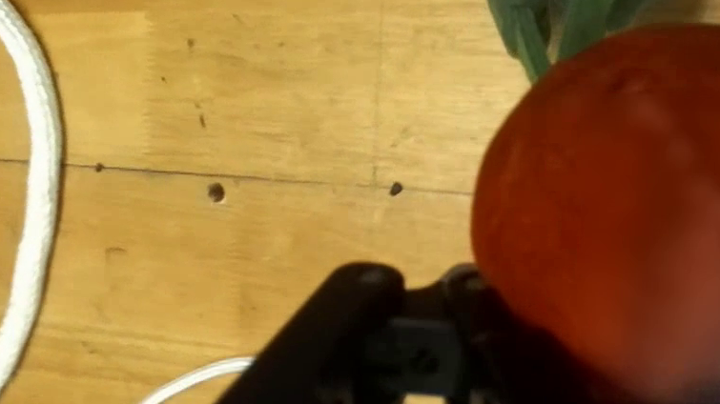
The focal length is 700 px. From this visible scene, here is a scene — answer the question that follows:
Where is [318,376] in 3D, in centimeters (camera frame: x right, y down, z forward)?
(-0.6, 2.5, 10.3)

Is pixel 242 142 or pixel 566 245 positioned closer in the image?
pixel 566 245

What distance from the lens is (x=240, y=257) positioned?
0.33m

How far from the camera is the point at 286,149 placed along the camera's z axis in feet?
1.03

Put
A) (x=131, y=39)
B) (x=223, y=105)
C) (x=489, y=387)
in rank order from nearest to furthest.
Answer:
(x=489, y=387)
(x=223, y=105)
(x=131, y=39)

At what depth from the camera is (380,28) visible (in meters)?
0.29

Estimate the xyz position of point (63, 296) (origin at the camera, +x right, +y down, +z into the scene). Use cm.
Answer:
(-14.8, 4.7, 37.8)

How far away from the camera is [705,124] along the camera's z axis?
0.10 meters

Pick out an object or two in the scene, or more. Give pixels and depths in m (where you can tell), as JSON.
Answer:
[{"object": "turnip plushie", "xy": [649, 191], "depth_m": 0.104}, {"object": "white rope", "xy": [45, 138]}, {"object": "thinner white curve", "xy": [149, 402], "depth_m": 0.356}, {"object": "wooden table", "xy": [258, 57], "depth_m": 0.317}]

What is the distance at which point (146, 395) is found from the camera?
356mm

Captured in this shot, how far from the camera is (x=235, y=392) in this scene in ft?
0.33

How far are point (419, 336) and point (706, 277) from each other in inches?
1.77

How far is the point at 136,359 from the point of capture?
1.174 feet

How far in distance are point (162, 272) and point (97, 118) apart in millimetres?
84

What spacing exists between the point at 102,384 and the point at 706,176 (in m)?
0.34

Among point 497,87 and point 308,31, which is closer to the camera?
point 497,87

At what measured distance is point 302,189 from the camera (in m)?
0.31

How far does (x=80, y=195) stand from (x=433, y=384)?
11.50 inches
